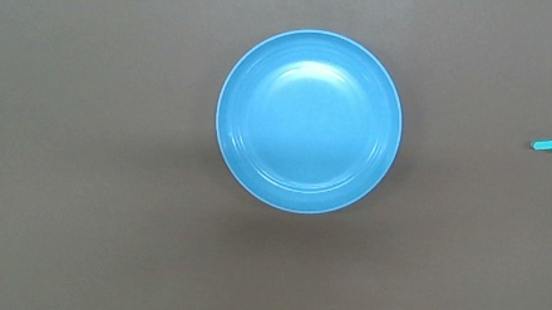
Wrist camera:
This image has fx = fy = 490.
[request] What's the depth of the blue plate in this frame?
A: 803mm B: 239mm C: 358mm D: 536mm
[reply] D
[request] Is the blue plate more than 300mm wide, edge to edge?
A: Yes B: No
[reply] B
